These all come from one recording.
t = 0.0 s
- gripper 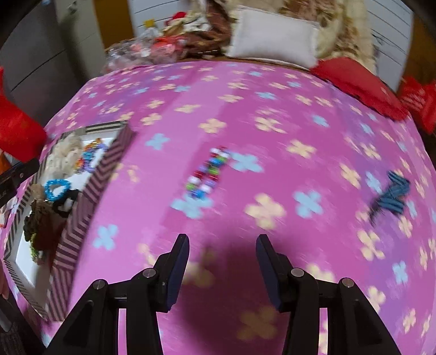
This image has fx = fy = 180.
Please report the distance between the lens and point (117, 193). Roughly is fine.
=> about 8 inches
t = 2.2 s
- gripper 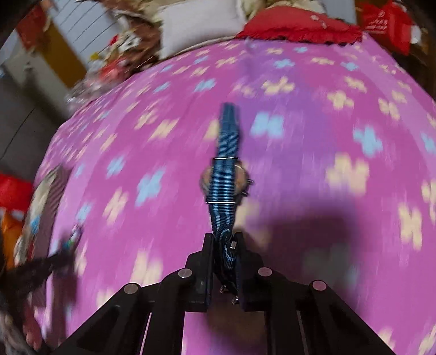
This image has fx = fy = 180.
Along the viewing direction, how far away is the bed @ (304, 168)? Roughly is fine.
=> about 5 inches
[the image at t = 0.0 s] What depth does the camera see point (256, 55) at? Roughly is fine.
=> about 25 inches
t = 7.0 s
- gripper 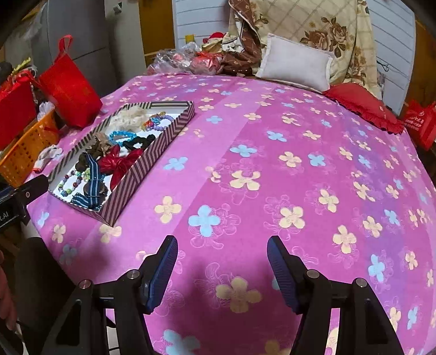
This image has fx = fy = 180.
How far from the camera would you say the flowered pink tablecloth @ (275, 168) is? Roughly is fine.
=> about 11 inches
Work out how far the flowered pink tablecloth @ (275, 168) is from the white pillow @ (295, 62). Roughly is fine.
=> about 33 inches
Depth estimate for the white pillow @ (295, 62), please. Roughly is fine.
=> about 29 inches
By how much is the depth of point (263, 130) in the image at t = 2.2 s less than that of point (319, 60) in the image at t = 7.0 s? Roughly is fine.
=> 22 inches
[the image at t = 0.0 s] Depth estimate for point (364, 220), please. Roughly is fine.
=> about 7 inches
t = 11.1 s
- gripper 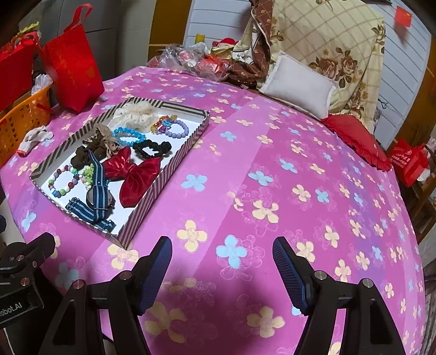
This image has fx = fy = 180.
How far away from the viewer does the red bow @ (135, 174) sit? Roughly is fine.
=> about 9 inches
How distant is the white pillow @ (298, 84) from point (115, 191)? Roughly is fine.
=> about 40 inches
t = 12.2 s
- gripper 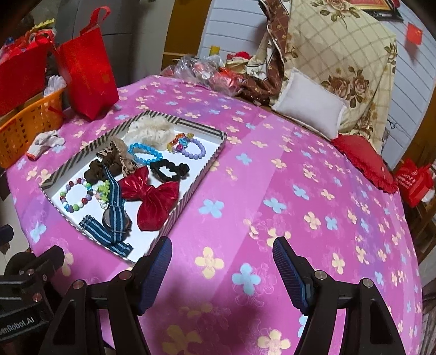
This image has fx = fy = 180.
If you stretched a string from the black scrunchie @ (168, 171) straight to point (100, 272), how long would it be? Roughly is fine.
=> about 8 inches
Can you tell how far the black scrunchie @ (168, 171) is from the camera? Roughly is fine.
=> about 12 inches
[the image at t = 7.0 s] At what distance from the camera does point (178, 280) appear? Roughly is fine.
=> about 6 inches
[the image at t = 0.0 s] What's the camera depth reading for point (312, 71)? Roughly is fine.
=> about 20 inches
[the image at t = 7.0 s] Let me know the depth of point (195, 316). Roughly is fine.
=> about 5 inches
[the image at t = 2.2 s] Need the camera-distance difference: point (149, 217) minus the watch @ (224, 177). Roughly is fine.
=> about 1 inch
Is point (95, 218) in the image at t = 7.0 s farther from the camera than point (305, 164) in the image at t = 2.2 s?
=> yep
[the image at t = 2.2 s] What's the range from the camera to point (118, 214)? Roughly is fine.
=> about 7 inches
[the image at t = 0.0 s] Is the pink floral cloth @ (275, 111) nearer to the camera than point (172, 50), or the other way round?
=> the pink floral cloth @ (275, 111)
